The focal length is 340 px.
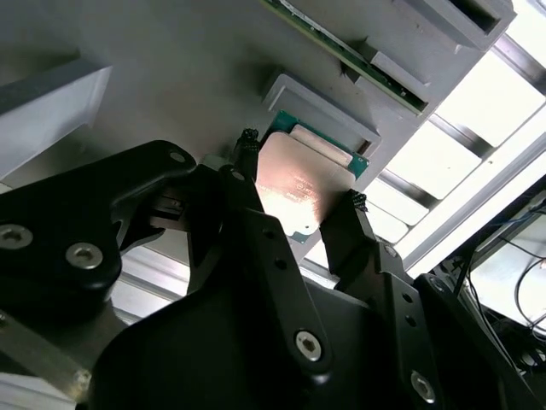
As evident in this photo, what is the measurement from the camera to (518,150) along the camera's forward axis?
18.2 centimetres

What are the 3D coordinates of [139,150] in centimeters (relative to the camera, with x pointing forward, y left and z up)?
(10.0, 3.9, 1.6)

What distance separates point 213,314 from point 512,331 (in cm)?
187.3

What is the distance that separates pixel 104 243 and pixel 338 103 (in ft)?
0.41

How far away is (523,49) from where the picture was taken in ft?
0.51

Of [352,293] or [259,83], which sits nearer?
[352,293]

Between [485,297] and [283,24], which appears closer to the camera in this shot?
[283,24]

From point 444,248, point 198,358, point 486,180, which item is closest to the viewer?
point 198,358

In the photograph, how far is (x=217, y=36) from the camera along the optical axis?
14.8 cm

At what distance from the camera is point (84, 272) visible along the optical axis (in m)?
0.06

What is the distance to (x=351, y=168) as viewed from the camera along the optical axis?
0.466 ft

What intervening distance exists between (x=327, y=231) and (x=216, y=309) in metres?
0.09

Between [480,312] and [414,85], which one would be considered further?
[480,312]

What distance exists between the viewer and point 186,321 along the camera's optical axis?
0.211 ft

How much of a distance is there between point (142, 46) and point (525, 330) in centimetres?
188.2

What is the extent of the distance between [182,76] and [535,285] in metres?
1.51

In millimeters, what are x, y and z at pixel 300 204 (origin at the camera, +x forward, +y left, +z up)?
(150, -13, 0)

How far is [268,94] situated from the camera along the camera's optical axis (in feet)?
0.49

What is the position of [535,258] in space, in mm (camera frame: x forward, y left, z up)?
(1150, -907, -189)

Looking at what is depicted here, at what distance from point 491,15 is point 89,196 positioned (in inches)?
5.76

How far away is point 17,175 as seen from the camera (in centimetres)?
19.0

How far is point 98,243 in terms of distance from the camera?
0.07 m

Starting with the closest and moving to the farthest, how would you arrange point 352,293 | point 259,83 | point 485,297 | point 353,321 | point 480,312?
1. point 353,321
2. point 352,293
3. point 259,83
4. point 480,312
5. point 485,297
